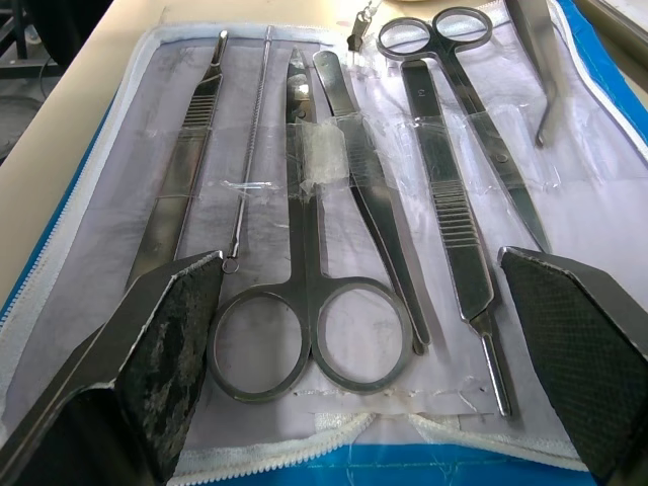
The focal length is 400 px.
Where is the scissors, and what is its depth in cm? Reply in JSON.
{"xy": [309, 291], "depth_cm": 10.0}
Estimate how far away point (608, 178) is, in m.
0.113
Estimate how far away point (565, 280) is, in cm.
7.2
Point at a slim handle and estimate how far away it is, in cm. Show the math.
Location: (487, 338)
Opposite edges: (485, 333), (506, 416)
Span in the image = √((506 - 485)² + (416 - 333)²) = 86 px
Actual span ≈ 1.8 cm
Depth = focal length · actual span / span in the image = 400 · 1.8 / 86 = 8.4 cm
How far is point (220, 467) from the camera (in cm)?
7.6
